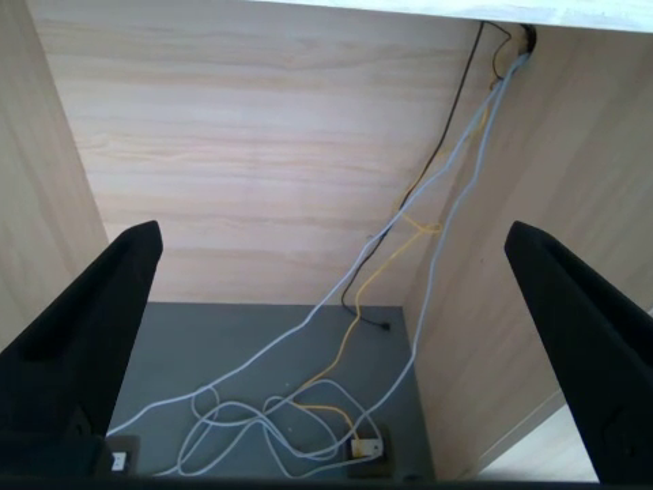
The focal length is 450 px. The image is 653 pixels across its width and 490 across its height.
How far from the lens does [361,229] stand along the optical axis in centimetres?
99.6

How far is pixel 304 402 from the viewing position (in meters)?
1.01

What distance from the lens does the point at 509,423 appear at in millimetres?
717

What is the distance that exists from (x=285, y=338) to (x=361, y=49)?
0.65 meters

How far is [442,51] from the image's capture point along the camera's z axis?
737 millimetres

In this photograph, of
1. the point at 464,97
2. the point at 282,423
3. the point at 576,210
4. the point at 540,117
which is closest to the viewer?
the point at 576,210

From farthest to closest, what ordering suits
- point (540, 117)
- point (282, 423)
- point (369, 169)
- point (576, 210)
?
point (282, 423)
point (369, 169)
point (540, 117)
point (576, 210)

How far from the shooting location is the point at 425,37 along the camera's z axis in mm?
722

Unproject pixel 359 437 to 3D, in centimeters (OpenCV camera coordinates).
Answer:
(7.0, 41.0, 98.1)

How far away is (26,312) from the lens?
2.147ft

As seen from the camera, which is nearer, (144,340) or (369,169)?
(369,169)

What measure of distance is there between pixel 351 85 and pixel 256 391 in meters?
0.66

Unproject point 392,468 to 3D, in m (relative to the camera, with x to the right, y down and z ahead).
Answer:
(0.135, 0.463, 0.957)

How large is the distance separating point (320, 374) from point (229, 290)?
0.29 metres

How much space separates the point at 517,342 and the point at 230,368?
610mm

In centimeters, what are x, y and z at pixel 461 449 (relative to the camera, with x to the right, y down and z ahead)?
(24.7, 37.7, 86.0)

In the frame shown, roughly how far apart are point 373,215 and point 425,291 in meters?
0.22

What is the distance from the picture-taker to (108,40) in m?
0.69

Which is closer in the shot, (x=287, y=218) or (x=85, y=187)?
(x=85, y=187)

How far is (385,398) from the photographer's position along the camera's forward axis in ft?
3.39

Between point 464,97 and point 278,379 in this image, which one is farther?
point 278,379

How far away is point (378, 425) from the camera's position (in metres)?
1.00

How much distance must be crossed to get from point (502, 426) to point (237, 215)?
60.7 centimetres
